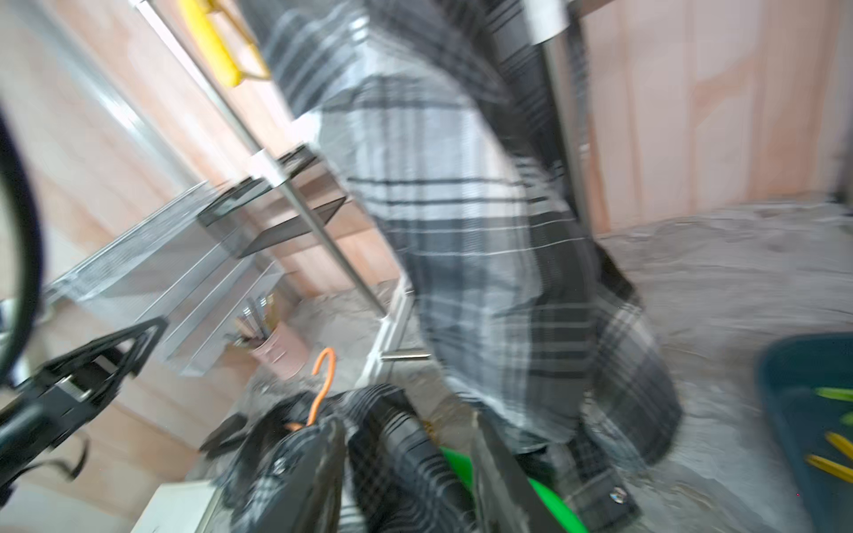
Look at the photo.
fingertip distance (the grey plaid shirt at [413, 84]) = 13 centimeters
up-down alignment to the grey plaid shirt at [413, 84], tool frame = 9 centimeters up
